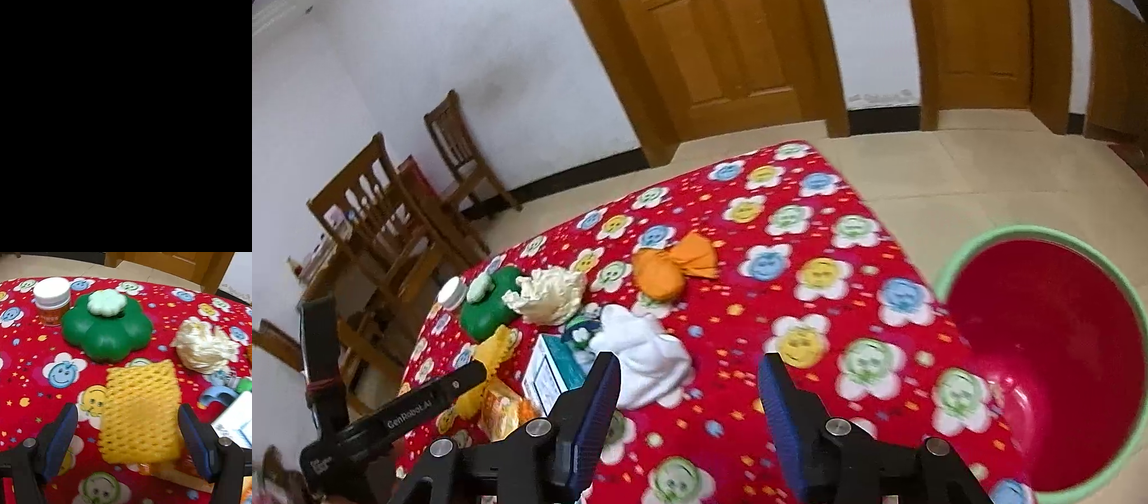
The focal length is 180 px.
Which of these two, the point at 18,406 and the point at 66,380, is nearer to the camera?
the point at 18,406

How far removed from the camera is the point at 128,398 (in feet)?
0.447

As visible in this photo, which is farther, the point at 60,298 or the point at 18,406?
the point at 60,298

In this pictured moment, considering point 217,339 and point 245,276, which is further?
point 245,276

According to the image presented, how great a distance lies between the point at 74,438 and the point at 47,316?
128mm

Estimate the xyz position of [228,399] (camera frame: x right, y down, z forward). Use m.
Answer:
(0.100, 0.023, 0.160)

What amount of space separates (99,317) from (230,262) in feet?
4.702

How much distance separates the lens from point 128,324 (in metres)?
0.173

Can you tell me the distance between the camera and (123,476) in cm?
12.2

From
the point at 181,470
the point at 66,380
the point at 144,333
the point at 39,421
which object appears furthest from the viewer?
the point at 144,333

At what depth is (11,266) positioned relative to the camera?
1.242 metres

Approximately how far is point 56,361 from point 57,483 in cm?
10.9

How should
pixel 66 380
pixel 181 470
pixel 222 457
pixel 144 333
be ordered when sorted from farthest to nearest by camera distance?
pixel 144 333 → pixel 66 380 → pixel 181 470 → pixel 222 457

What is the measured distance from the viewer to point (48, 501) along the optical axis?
102mm

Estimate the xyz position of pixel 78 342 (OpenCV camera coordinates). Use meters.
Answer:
(-0.045, -0.033, 0.168)

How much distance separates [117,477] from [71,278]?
0.265 meters

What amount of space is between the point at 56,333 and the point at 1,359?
68mm

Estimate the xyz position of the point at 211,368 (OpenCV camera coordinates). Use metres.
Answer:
(0.088, -0.009, 0.176)

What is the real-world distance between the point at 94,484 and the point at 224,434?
0.106m

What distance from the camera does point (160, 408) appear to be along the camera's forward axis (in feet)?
0.420

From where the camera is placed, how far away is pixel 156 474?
120mm

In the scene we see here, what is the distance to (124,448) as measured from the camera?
0.119 metres

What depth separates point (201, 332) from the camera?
6.35 inches
